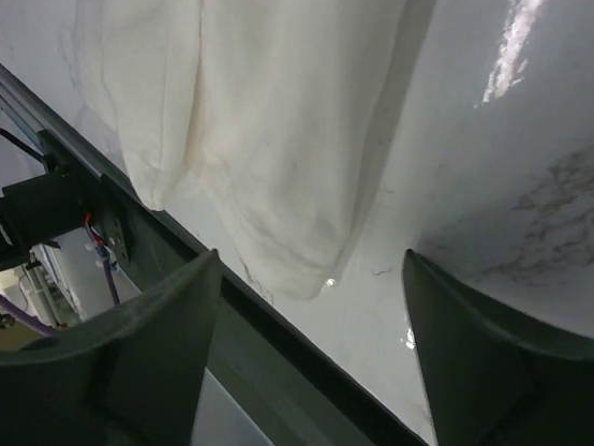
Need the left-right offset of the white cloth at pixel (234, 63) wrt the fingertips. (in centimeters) It comes to 3.3 cm to the left.
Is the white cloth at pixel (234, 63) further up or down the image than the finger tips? The white cloth at pixel (234, 63) is further up in the image.
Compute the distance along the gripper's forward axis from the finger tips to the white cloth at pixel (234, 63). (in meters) 0.081 m from the fingertips.
